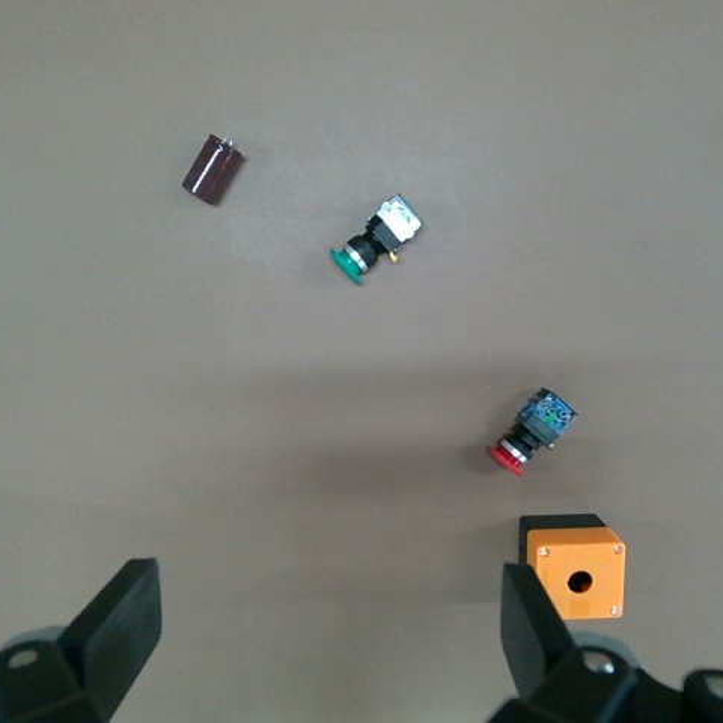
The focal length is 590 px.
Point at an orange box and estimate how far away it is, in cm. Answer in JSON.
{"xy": [577, 565], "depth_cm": 50.1}
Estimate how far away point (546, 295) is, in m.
0.526
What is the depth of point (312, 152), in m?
0.506
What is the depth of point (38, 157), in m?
0.506
